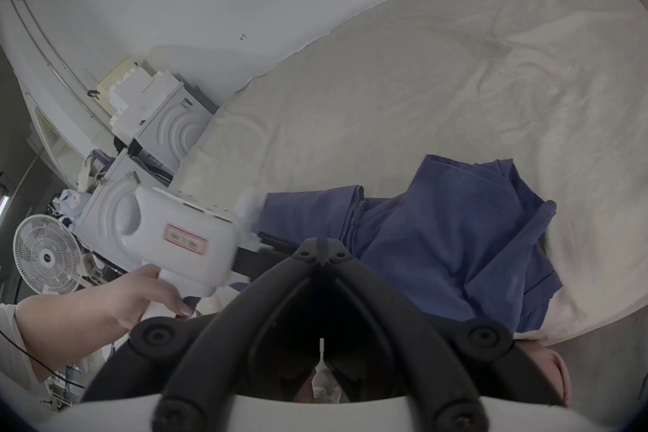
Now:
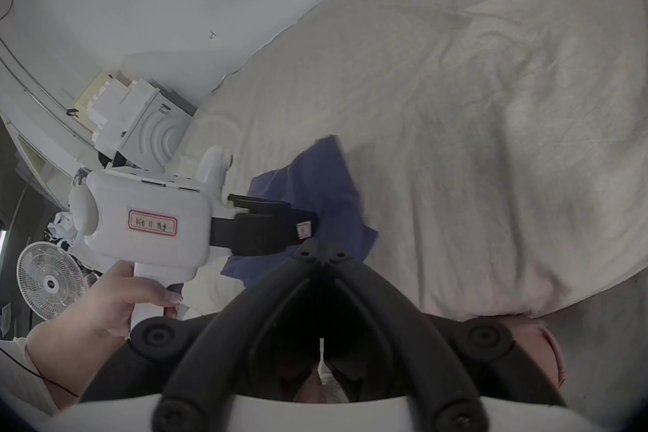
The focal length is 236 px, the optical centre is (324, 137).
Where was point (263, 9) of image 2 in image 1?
[296, 17]
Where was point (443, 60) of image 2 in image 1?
[481, 85]
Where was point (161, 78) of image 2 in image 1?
[186, 72]
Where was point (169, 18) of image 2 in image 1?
[202, 15]
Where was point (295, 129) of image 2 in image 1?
[325, 139]
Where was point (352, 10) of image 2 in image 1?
[388, 27]
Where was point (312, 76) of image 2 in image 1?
[346, 88]
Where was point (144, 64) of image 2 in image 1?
[171, 57]
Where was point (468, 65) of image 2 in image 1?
[506, 93]
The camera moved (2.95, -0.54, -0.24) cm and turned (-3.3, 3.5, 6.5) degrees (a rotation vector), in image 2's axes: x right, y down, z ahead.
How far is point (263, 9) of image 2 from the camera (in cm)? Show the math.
In image 1: (296, 17)
Lens distortion: too large to triangulate
Depth ≈ 110.9 cm
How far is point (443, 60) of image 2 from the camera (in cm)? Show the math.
In image 1: (481, 85)
Lens distortion: too large to triangulate
Depth ≈ 30.9 cm
